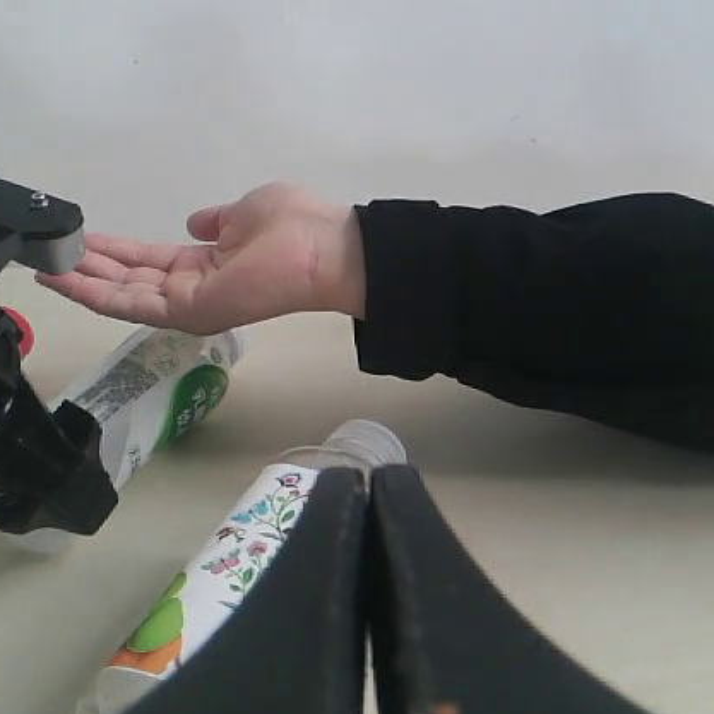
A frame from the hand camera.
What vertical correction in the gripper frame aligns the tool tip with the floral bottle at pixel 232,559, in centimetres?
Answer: 13cm down
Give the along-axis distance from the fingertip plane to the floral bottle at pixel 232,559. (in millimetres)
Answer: 163mm
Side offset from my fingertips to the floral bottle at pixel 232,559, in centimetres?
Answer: 5cm left
